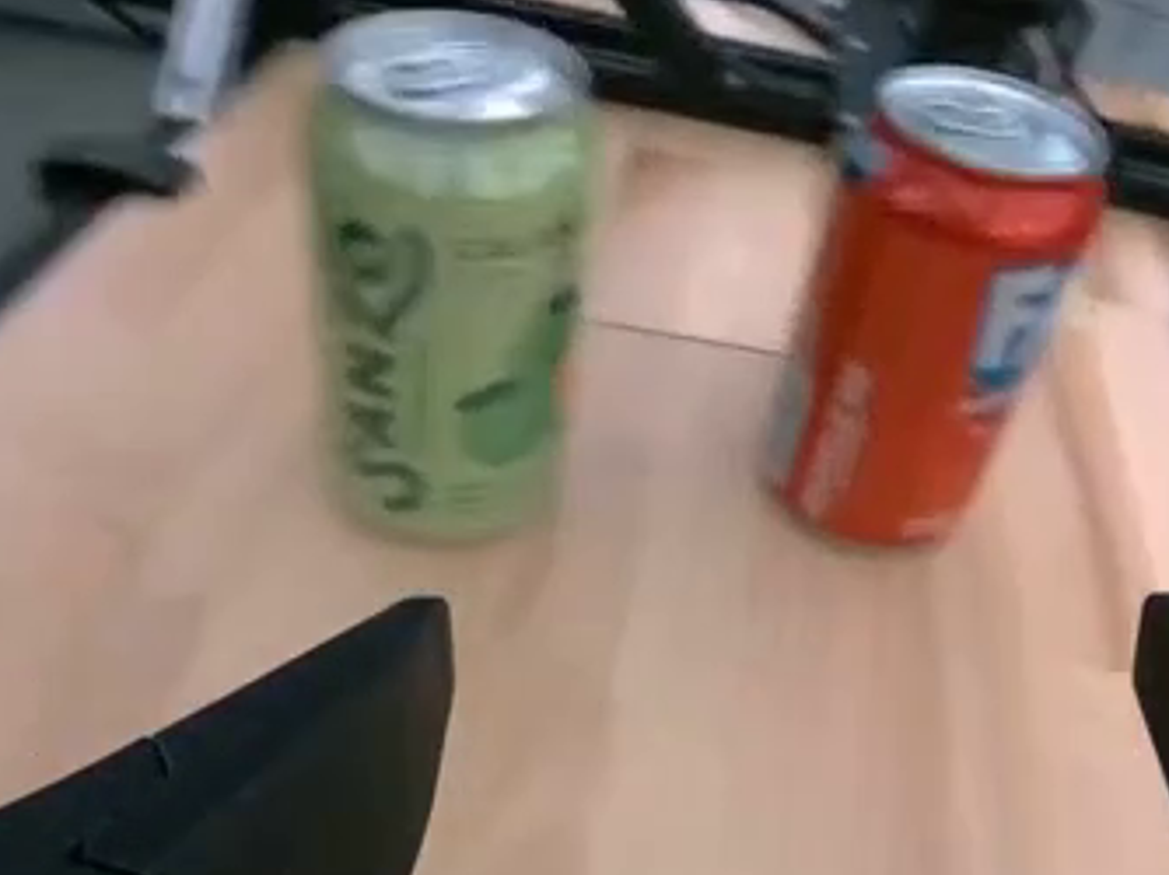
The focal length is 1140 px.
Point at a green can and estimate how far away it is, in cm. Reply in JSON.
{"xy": [449, 117], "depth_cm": 23.2}
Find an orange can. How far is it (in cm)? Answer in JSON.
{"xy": [971, 201], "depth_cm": 25.4}
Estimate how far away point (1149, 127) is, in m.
0.66
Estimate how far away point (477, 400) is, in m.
0.27
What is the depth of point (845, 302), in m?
0.28
